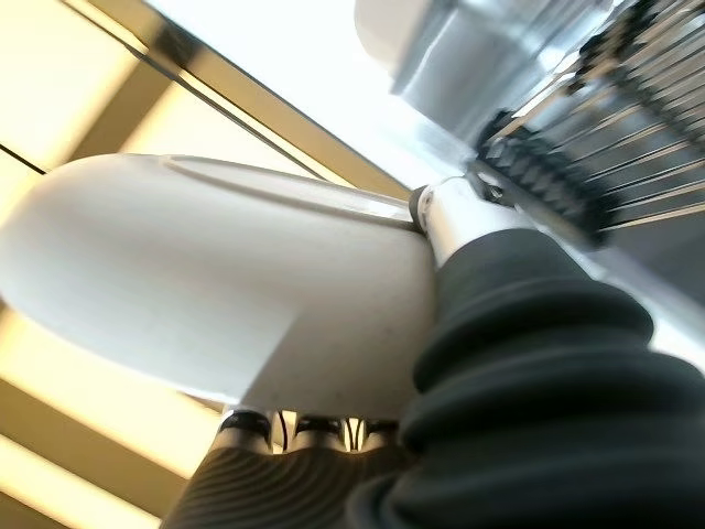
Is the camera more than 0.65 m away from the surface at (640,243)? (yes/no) no
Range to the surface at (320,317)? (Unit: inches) Close to 3.0 in.
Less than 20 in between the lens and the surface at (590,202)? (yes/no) yes
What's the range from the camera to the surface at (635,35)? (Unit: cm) 27.4 cm from the camera.
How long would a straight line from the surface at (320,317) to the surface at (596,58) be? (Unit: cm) Best guess: 38.4 cm.
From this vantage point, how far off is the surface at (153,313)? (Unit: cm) 7.6 cm.
